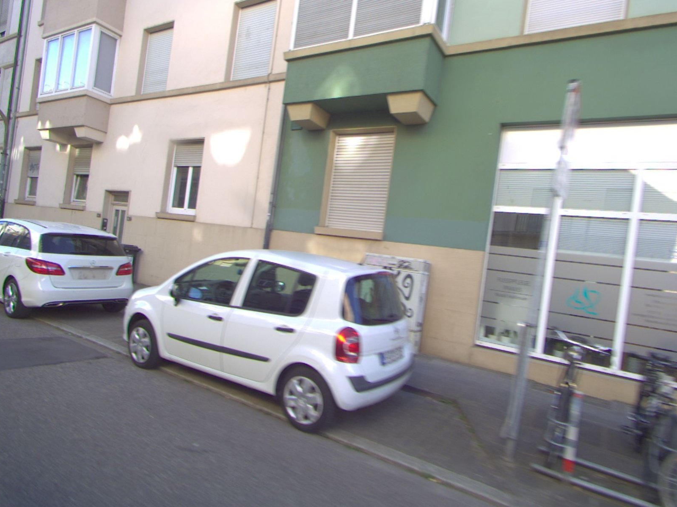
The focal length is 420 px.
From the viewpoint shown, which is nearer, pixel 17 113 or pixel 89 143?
pixel 89 143

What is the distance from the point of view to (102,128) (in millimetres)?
13250

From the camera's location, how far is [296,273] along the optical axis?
4182mm

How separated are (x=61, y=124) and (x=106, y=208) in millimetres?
3003

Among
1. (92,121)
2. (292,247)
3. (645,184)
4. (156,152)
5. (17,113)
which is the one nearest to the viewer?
(645,184)

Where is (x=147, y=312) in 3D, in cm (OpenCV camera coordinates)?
(-229, 67, 504)

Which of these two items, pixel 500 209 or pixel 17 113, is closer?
pixel 500 209

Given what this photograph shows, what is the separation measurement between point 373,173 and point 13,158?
53.1 feet

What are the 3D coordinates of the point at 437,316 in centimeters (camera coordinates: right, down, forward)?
(171, 104, 715)

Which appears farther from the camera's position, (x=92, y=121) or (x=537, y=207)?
(x=92, y=121)

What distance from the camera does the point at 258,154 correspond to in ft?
32.1

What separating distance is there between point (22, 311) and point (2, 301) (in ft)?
2.07

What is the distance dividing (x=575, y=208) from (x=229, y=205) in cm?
737

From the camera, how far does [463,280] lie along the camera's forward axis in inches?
275

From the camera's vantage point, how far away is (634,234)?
593 centimetres

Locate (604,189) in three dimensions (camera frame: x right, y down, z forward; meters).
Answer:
(4.01, -0.94, 6.22)

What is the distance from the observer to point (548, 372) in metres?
6.16

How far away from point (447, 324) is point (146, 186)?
9369mm

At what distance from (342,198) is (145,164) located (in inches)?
265

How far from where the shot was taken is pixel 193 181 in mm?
11486

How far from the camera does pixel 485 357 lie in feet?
21.9

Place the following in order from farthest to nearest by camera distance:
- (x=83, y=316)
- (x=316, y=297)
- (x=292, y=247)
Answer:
(x=292, y=247) → (x=83, y=316) → (x=316, y=297)

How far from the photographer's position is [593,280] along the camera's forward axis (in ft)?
20.3
